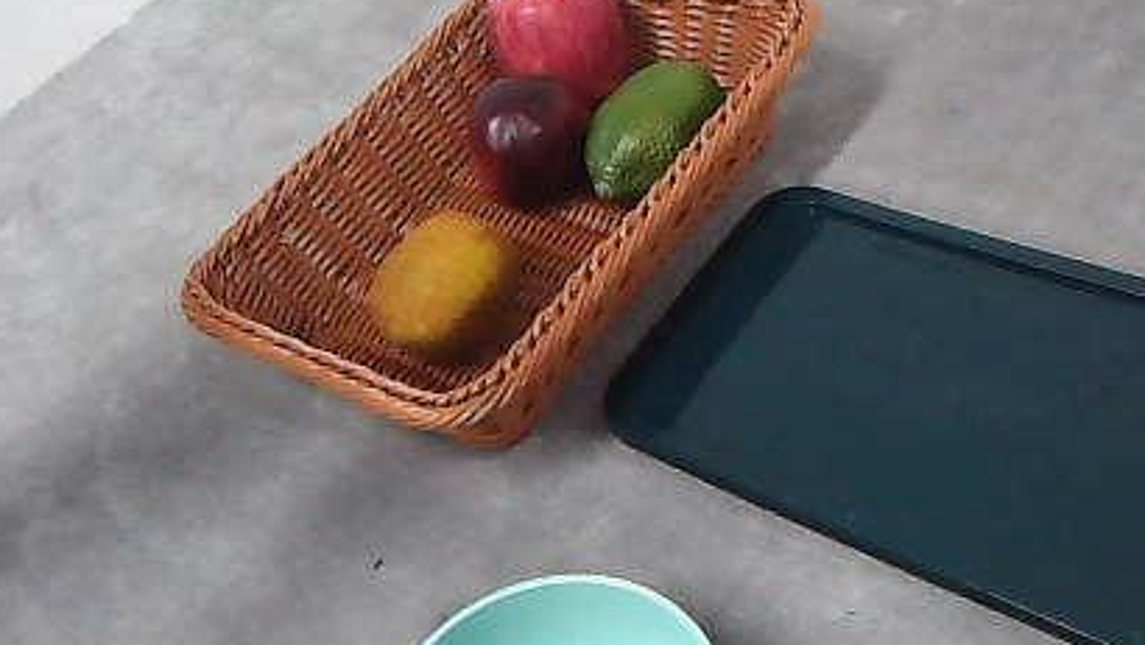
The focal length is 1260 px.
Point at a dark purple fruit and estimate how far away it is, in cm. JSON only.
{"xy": [529, 132], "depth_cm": 58.3}
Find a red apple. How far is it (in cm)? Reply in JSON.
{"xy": [562, 23], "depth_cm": 61.2}
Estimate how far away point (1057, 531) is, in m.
0.45
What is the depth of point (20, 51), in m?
1.37
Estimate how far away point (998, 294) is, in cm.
52.9
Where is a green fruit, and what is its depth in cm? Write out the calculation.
Location: (652, 127)
Opposite edges: (589, 182), (704, 67)
Size in pixels = sqrt((704 - 589)^2 + (182 - 67)^2) = 163 px
True size ≈ 7.5 cm
Depth = focal length * true size / size in pixels = 1260 * 7.5 / 163 = 58.0 cm
